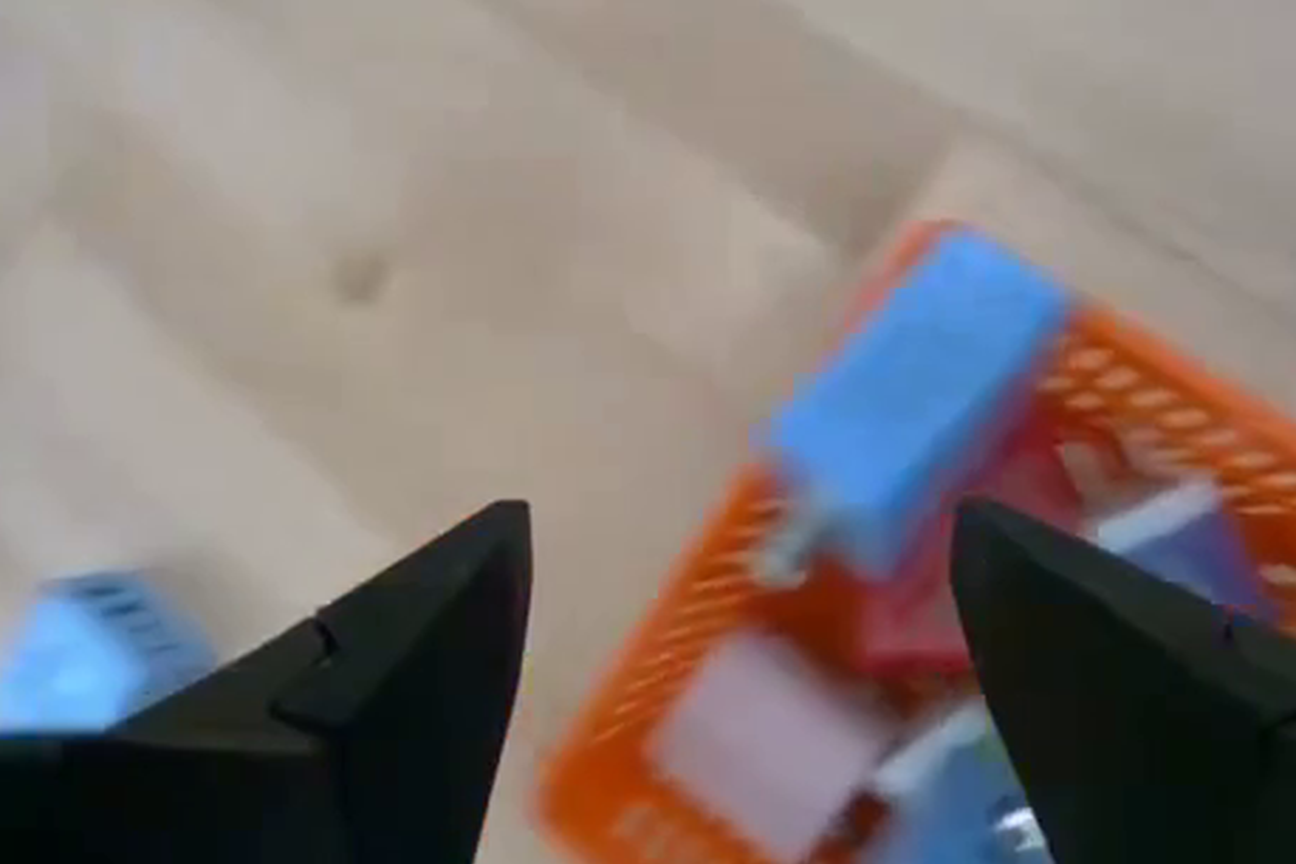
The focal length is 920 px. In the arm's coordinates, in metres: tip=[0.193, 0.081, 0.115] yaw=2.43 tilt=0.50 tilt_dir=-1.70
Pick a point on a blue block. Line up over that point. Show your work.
Blue block: at (916, 391)
Spot straight below the gripper: (818, 505)
Error right in the picture ≈ 0.017 m
Error up in the picture ≈ 0.020 m
Picture right, in the arm's axes = (cos(yaw), sin(yaw)) = (cos(2.43), sin(2.43)) = (-0.757, 0.653)
Picture up, in the arm's axes = (-sin(yaw), cos(yaw)) = (-0.653, -0.757)
Move = error right · picture right + error up · picture up = 0.017 · (-0.757, 0.653) + 0.020 · (-0.653, -0.757) = (-0.026, -0.004) m
Goal = tip + move = (0.193, 0.081) + (-0.026, -0.004) = (0.167, 0.077) m
Distance to move = √((-0.026)² + (-0.004)²) = 0.026 m
Already lined up (within 0.02 m)? 0.026 ≥ 0.02, so no
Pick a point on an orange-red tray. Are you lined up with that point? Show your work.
Orange-red tray: at (1294, 492)
Spot straight below the gripper: (818, 505)
Error right in the picture ≈ 0.087 m
Error up in the picture ≈ 0.001 m
Picture right, in the arm's axes = (cos(yaw), sin(yaw)) = (cos(2.43), sin(2.43)) = (-0.757, 0.653)
Picture up, in the arm's axes = (-sin(yaw), cos(yaw)) = (-0.653, -0.757)
Move = error right · picture right + error up · picture up = 0.087 · (-0.757, 0.653) + 0.001 · (-0.653, -0.757) = (-0.067, 0.056) m
Goal = tip + move = (0.193, 0.081) + (-0.067, 0.056) = (0.126, 0.137) m
Distance to move = √((-0.067)² + 0.056²) = 0.087 m
Lined up (within 0.02 m)? 0.087 ≥ 0.02, so no
